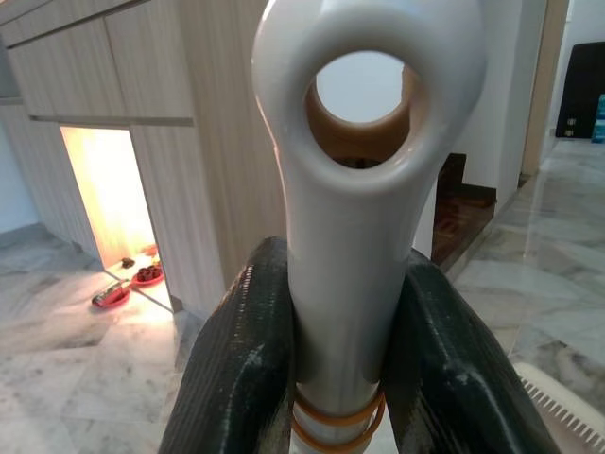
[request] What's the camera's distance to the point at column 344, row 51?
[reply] about 8.1 centimetres
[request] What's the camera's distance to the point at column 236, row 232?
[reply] about 112.2 centimetres
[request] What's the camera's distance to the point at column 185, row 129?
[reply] about 99.0 centimetres
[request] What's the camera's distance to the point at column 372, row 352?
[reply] about 7.5 centimetres
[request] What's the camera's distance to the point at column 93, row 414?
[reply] about 102.0 centimetres
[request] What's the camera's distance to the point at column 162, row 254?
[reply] about 133.7 centimetres
